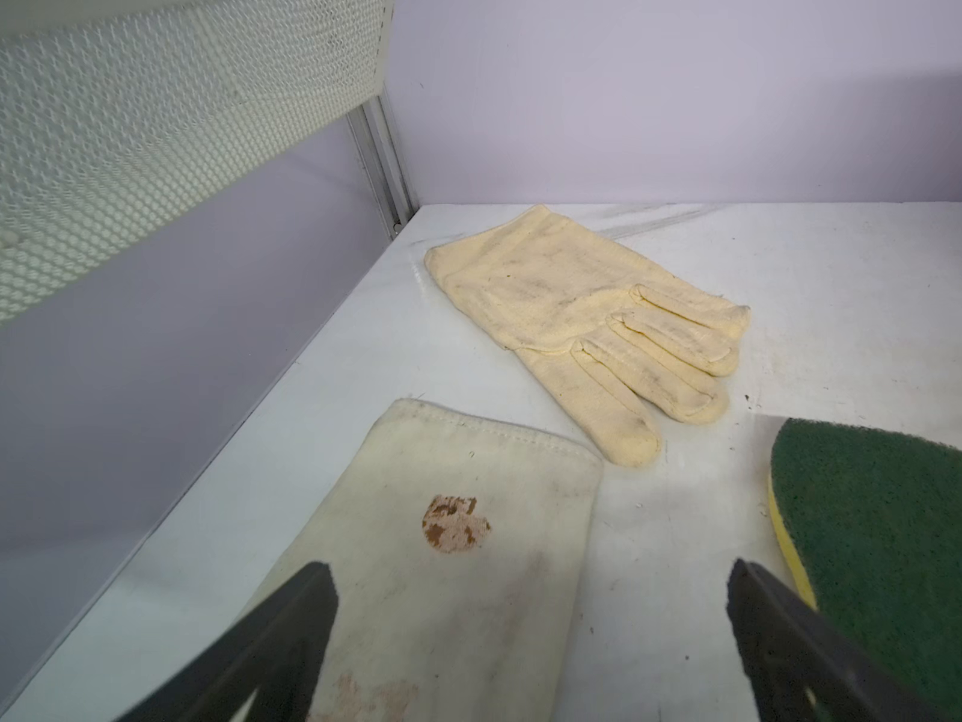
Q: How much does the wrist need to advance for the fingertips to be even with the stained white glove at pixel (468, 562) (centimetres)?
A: 5.6 cm
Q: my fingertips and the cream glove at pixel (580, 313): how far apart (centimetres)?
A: 20.2 cm
